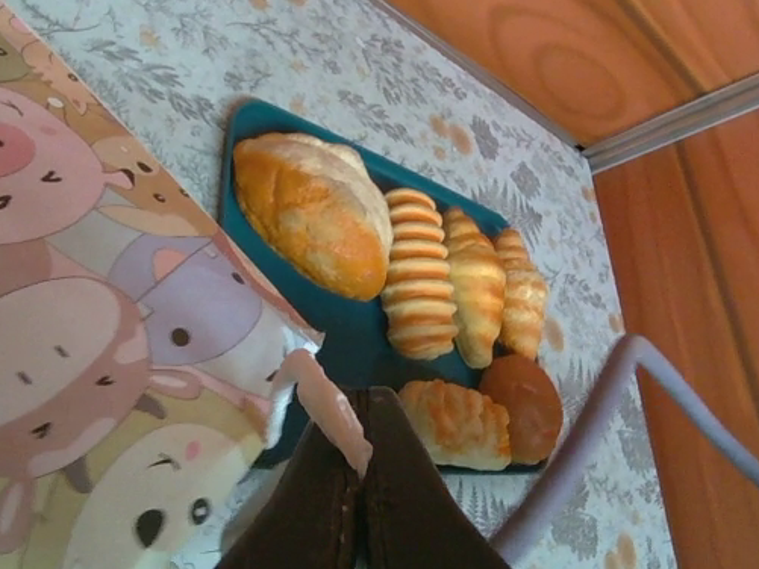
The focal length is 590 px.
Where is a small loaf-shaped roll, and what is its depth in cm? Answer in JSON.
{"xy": [458, 422], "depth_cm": 44.1}
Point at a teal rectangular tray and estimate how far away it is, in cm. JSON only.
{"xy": [356, 356], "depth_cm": 45.2}
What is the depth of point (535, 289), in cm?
58.7
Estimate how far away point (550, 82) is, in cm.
86.7
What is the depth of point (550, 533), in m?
0.55
